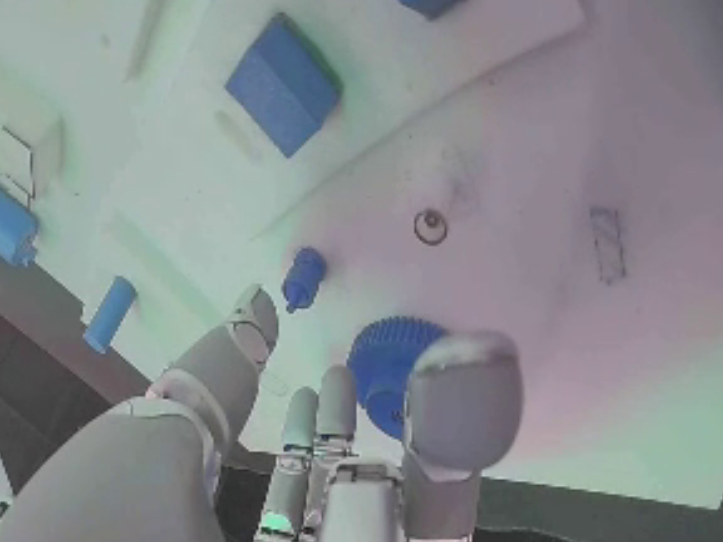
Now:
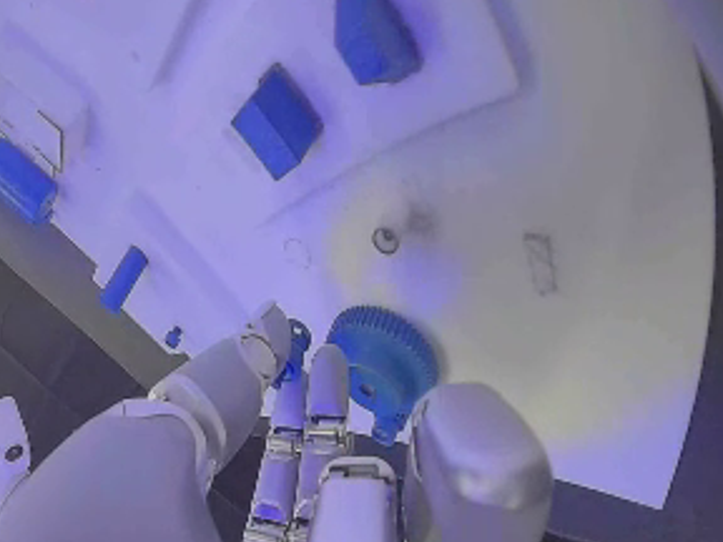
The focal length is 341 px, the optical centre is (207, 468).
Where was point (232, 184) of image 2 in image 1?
[227, 186]
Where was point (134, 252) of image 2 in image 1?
[120, 283]
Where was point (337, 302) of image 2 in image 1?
[359, 317]
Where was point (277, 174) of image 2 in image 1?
[288, 149]
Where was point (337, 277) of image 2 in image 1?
[358, 286]
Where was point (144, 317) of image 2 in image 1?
[135, 354]
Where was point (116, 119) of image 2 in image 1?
[91, 129]
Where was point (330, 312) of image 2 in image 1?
[350, 330]
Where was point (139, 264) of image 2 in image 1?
[127, 296]
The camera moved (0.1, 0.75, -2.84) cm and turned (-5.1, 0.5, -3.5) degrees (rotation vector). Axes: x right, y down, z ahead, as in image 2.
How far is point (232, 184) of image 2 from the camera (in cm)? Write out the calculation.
In image 1: (227, 186)
Lens distortion: too large to triangulate
Depth by eye ≈ 13.2 cm
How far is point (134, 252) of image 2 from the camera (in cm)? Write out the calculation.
In image 1: (120, 283)
Lens distortion: too large to triangulate
Depth by eye ≈ 21.4 cm
